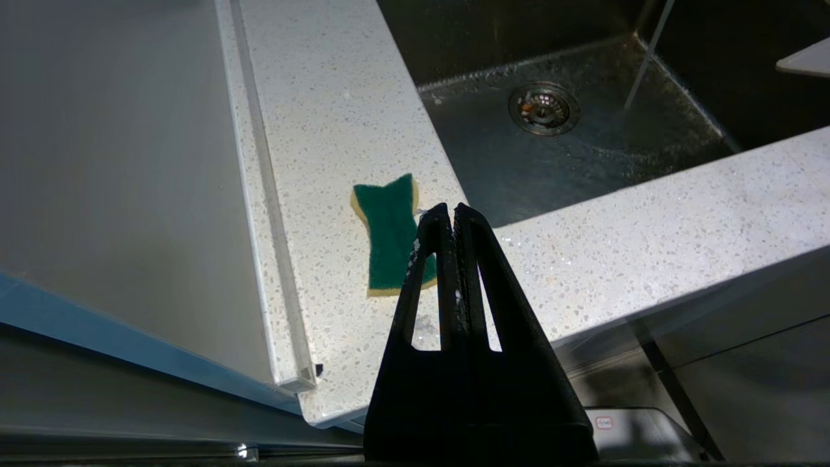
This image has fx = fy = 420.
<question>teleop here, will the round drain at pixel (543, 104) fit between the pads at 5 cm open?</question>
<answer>no</answer>
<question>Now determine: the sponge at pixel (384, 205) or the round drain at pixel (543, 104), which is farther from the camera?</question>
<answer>the round drain</answer>
